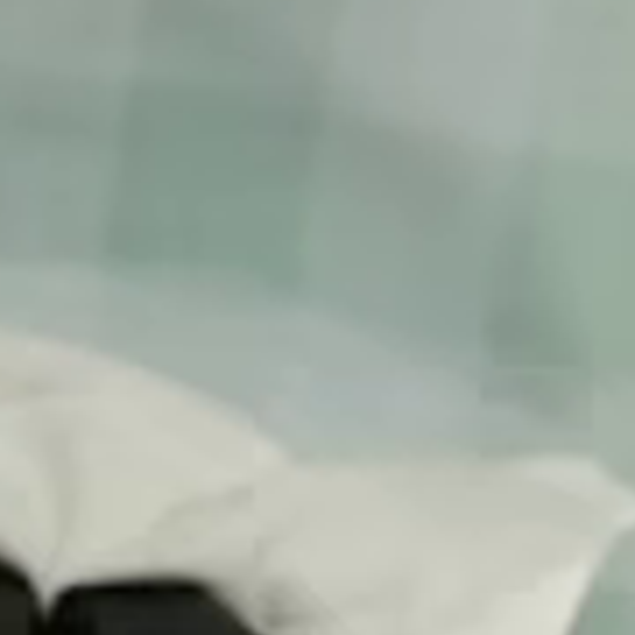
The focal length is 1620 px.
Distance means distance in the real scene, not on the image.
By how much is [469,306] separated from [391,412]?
1.03 inches

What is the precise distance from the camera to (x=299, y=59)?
1.065 feet

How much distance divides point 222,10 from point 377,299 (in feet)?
0.216

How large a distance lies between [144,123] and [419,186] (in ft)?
0.184

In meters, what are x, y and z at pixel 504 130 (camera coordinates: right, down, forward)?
(0.036, -0.037, 0.326)

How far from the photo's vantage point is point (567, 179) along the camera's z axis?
0.328 metres

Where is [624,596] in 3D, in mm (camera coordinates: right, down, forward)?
(59, 54, 337)

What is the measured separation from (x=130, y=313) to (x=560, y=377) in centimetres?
8.5

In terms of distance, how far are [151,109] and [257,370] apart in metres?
0.057

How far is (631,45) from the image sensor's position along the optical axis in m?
0.324

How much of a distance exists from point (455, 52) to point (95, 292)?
0.282 ft

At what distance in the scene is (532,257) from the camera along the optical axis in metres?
0.330

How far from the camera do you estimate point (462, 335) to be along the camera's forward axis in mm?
330

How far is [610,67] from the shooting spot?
1.066 feet

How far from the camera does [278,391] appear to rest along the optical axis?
0.330 meters

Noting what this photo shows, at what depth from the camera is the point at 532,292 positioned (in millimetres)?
330

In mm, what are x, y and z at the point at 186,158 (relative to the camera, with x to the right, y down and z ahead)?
(-26, -32, 326)

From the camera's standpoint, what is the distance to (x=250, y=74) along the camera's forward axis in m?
0.325
